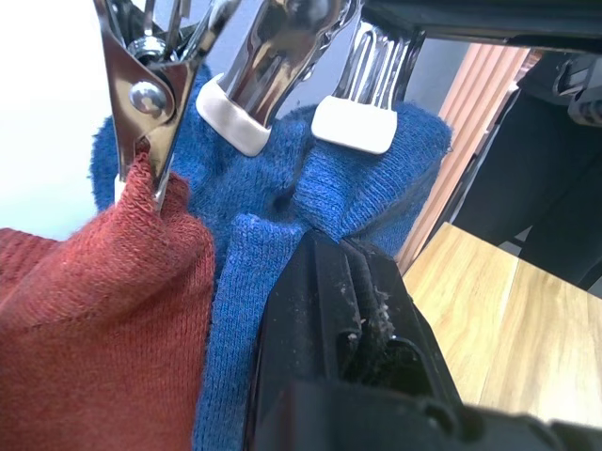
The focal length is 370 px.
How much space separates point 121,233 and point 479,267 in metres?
0.475

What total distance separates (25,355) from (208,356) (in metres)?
0.036

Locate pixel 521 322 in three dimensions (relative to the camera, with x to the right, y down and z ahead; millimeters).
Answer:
(234, 103, 388)

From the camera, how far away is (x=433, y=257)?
0.476 m

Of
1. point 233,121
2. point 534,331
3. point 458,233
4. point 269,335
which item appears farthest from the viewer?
point 458,233

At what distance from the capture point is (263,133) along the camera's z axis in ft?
0.309

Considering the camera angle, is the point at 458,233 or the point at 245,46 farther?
the point at 458,233

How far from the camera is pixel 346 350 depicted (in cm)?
6.0

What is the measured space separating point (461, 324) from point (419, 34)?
35.9 centimetres

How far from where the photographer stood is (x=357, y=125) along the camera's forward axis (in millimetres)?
89

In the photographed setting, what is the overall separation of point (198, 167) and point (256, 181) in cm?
1.7

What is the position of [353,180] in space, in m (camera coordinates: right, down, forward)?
(0.013, -0.011, 0.094)

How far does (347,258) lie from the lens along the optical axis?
0.083 metres

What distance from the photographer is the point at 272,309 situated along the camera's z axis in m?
0.068

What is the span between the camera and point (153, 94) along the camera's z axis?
6.3 centimetres

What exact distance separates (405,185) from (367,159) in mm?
13

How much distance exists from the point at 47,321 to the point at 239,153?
5.6cm

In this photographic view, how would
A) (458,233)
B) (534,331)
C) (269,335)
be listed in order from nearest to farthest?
1. (269,335)
2. (534,331)
3. (458,233)

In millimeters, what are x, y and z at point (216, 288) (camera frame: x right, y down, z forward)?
(-19, 14, 82)

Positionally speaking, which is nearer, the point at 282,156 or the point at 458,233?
the point at 282,156

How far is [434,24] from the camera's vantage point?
81 mm

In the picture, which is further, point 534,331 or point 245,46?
point 534,331

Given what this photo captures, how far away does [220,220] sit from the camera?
0.103m
